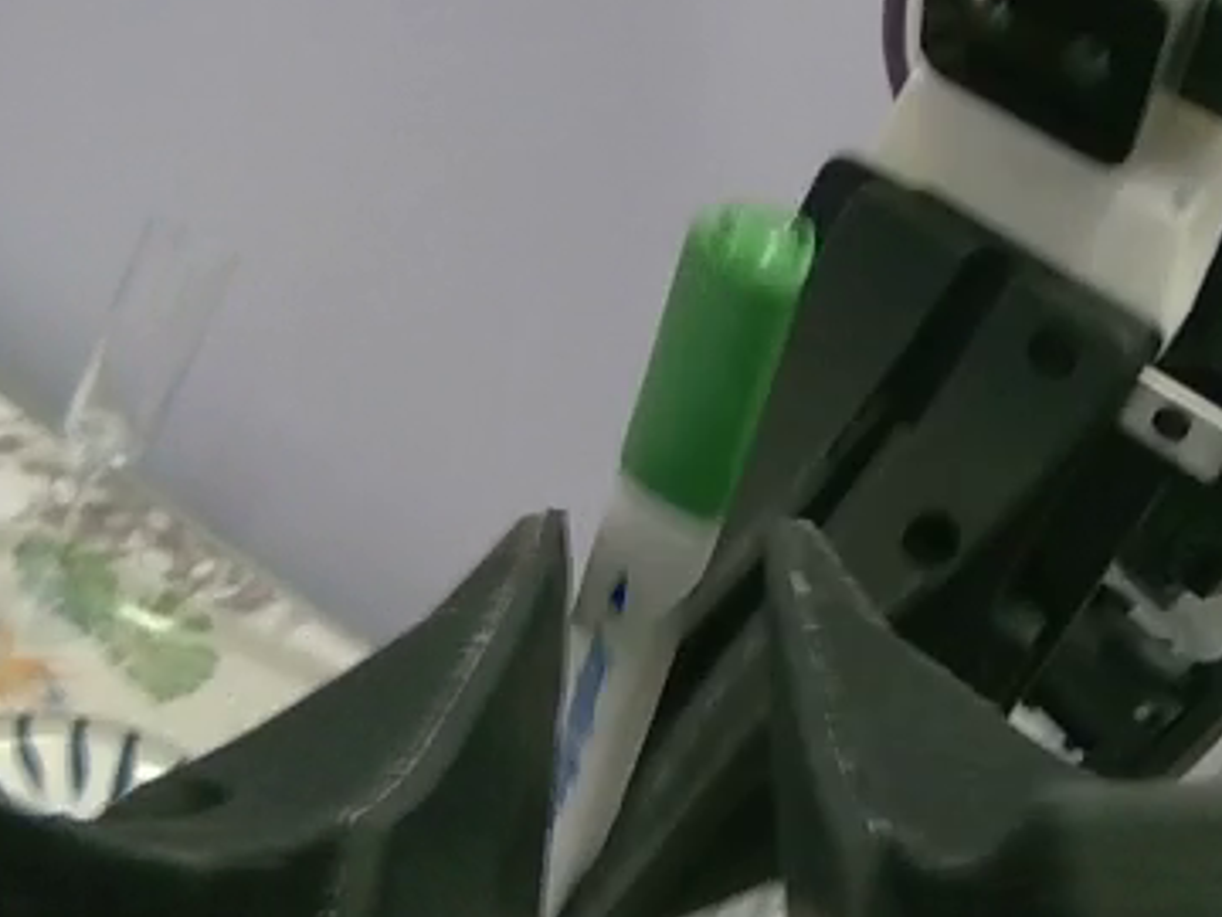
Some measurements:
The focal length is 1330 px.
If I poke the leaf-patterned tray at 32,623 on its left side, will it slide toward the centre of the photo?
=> Yes
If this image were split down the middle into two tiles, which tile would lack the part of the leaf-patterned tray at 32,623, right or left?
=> Right
